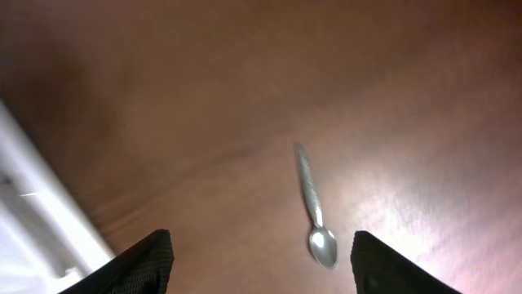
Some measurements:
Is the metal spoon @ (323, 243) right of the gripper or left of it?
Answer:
My answer: right.
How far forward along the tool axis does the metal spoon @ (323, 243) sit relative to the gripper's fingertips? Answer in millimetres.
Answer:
Roughly 140 mm.
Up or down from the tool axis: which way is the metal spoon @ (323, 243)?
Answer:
The gripper should go down.
